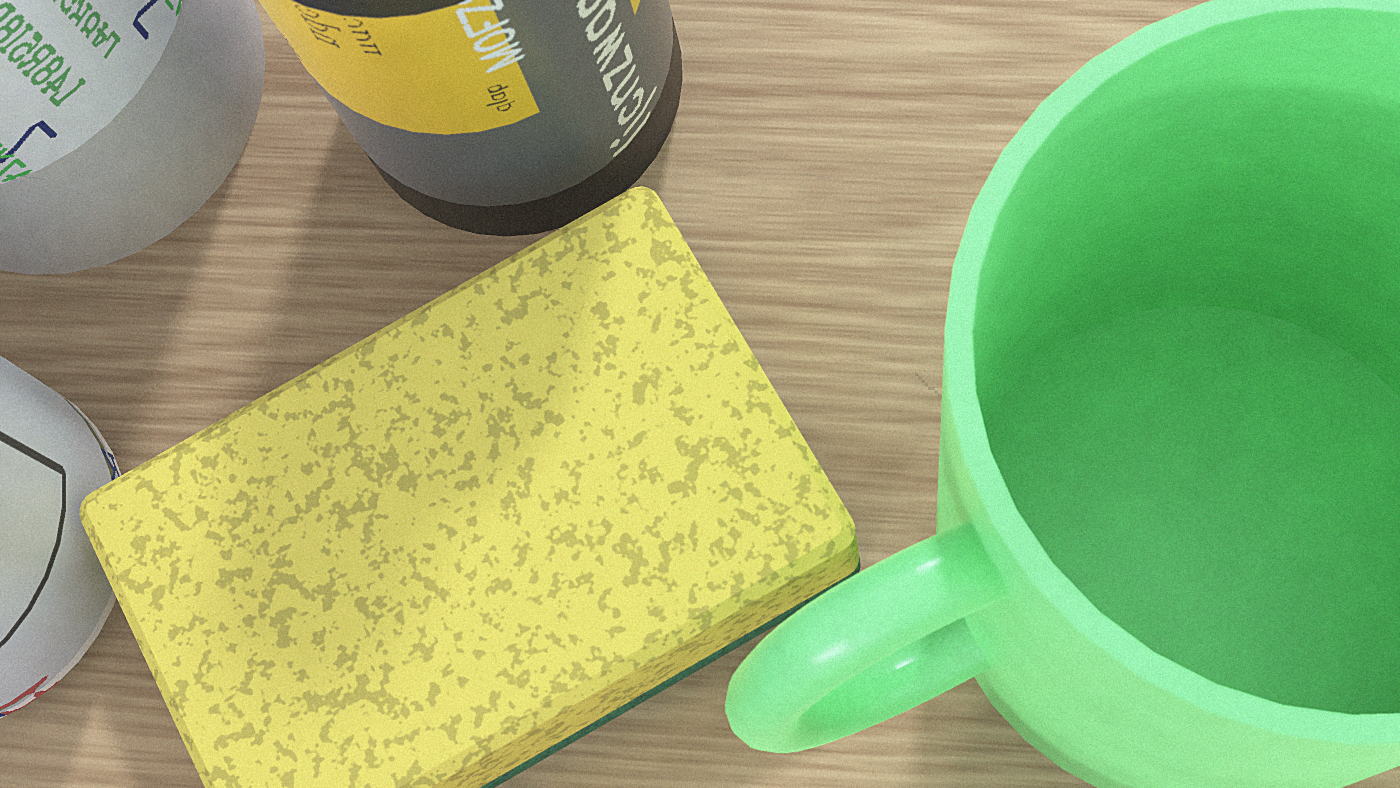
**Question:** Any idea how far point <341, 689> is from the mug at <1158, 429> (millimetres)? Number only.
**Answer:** 138

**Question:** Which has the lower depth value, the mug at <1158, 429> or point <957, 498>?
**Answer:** point <957, 498>

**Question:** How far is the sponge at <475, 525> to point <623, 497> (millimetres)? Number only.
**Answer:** 23

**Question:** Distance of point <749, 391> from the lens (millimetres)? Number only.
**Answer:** 300

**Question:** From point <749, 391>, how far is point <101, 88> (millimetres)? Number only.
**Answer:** 113

